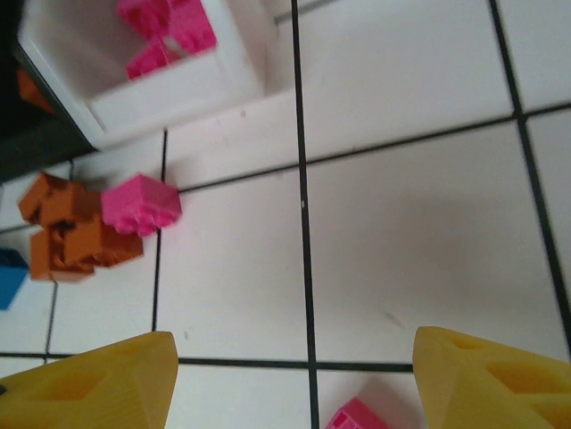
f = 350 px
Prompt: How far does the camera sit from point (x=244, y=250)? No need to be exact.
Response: Approx. 19 cm

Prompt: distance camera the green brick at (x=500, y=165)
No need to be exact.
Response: This image doesn't seem to have a green brick in it.

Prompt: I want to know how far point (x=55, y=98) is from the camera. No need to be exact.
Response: Approx. 21 cm

